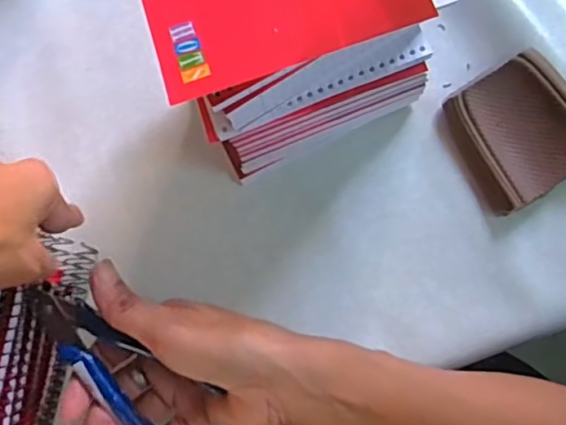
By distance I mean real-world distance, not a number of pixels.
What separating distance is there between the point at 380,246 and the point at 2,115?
0.279 metres

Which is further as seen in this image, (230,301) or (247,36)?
(230,301)

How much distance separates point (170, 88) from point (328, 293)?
0.183 meters

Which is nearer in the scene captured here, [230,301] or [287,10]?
[287,10]

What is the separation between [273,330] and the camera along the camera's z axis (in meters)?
0.330

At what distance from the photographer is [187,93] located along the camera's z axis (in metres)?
0.282

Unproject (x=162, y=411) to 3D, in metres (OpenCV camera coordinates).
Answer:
(-0.064, 0.112, 0.372)

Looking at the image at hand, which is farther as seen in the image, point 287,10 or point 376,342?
point 376,342

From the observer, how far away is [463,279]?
387 mm

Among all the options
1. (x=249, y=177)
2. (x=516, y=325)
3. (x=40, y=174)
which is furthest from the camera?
(x=249, y=177)

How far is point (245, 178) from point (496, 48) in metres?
0.199

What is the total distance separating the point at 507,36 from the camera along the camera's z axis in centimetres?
39.7

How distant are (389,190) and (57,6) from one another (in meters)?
0.276

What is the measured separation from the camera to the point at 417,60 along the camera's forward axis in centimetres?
32.7

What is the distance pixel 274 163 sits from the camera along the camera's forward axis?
0.415 m

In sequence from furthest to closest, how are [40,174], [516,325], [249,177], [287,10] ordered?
[249,177], [516,325], [40,174], [287,10]

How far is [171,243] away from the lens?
1.380ft

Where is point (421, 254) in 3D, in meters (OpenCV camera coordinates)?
(0.094, 0.028, 0.395)

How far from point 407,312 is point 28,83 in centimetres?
31.0

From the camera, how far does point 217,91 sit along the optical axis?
0.284 metres

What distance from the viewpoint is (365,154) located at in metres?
0.411

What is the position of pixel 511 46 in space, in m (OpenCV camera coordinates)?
(0.162, -0.117, 0.395)

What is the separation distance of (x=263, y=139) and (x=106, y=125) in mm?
121
